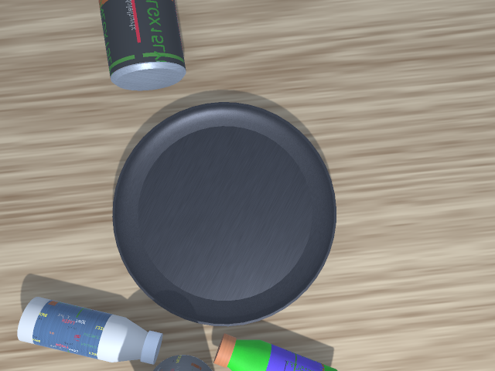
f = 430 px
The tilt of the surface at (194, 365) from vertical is 0°.
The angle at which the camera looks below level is 87°.
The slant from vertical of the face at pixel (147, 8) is 67°.
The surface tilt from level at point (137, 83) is 90°.
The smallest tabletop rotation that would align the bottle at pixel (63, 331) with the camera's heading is 82°.
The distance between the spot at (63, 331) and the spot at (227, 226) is 18.6 cm.
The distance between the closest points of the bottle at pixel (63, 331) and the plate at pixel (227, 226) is 2.2 cm.
